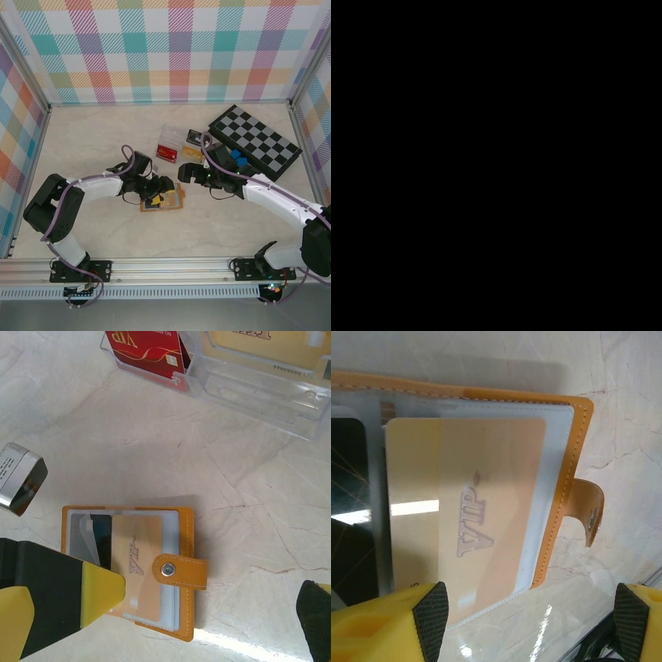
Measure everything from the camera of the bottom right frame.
[INFO] fingertip-to-dark card near <334, 499> distance: 6 centimeters
[INFO] distance from camera to the orange-yellow card near <466, 513>: 9 centimeters
[INFO] required lateral move for the orange-yellow card near <466, 513>: Left
